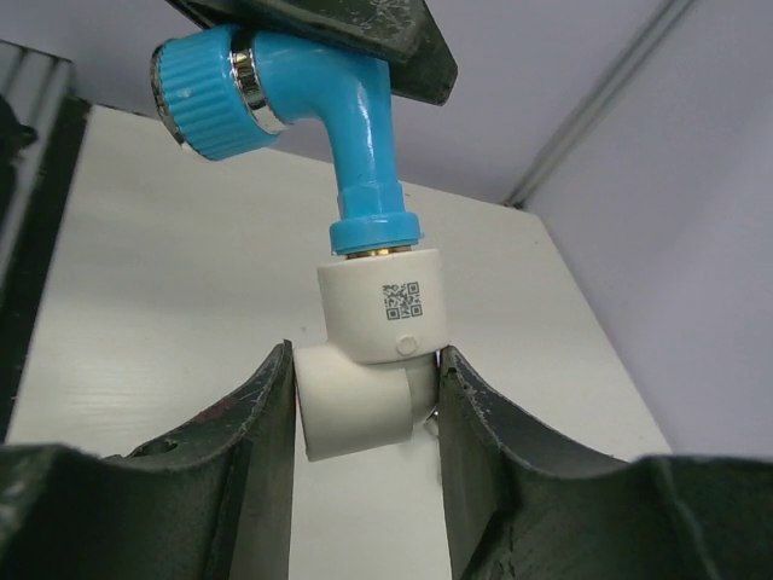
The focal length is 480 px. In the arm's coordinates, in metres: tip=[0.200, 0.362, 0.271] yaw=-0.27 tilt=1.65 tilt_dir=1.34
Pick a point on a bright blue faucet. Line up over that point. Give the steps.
Bright blue faucet: pixel (232, 85)
Where the gripper would land: (374, 358)
Offset right in the image ≈ -0.067 m
Offset up in the image ≈ 0.047 m
Image right, in the arm's axes = (cos(yaw), sin(yaw)) = (cos(-0.27), sin(-0.27)) = (0.964, -0.267)
Image up, in the arm's axes = (-sin(yaw), cos(yaw)) = (0.267, 0.964)
Move = offset right × image right + offset up × image up = -0.067 × (0.964, -0.267) + 0.047 × (0.267, 0.964) = (-0.052, 0.063) m
Goal = tip + move = (0.200, 0.362) + (-0.052, 0.063) = (0.148, 0.425) m
Length of the move = √((-0.052)² + 0.063²) = 0.082 m
Lined up before moving (within 0.02 m)? 0.082 ≥ 0.02, so no
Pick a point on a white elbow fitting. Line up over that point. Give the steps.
White elbow fitting: pixel (368, 381)
Where the gripper would land: (374, 358)
Offset right in the image ≈ -0.004 m
Offset up in the image ≈ -0.012 m
Image right, in the arm's axes = (cos(yaw), sin(yaw)) = (cos(-0.27), sin(-0.27)) = (0.964, -0.267)
Image up, in the arm's axes = (-sin(yaw), cos(yaw)) = (0.267, 0.964)
Move = offset right × image right + offset up × image up = -0.004 × (0.964, -0.267) + (-0.012) × (0.267, 0.964) = (-0.007, -0.011) m
Goal = tip + move = (0.200, 0.362) + (-0.007, -0.011) = (0.193, 0.351) m
Length of the move = √((-0.007)² + (-0.011)²) = 0.013 m
Lined up before moving (within 0.02 m)? 0.013 < 0.02, so yes
